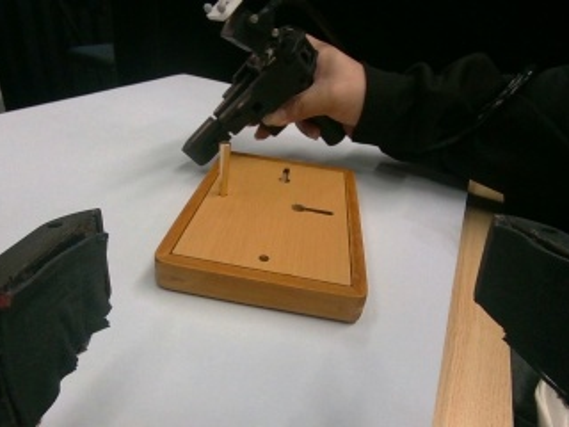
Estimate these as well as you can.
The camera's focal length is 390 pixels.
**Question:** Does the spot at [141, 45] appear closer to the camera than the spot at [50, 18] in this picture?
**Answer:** yes

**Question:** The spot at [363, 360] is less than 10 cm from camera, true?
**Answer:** no

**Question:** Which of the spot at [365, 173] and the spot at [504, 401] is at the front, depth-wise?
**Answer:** the spot at [504, 401]

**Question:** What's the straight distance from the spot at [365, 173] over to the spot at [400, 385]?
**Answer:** 24.7 cm

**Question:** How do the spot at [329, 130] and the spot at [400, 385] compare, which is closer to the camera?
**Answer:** the spot at [400, 385]

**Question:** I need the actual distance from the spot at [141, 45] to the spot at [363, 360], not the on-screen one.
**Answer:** 117.9 cm

